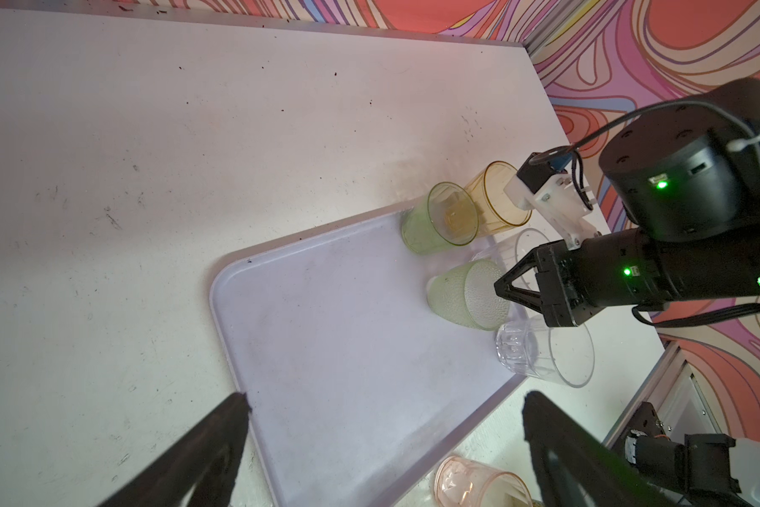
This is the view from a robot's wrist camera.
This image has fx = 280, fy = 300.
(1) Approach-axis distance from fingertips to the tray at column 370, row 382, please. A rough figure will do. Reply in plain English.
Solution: Depth-wise, along the approach, the tray at column 370, row 382 lies in front of the fingers by 16 centimeters.
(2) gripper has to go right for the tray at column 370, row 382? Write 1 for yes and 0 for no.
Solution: 0
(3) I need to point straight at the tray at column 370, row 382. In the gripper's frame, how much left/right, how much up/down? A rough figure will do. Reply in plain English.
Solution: To line the gripper up with the tray at column 370, row 382 in its own frame, it should move 1 centimeter left and 18 centimeters down.
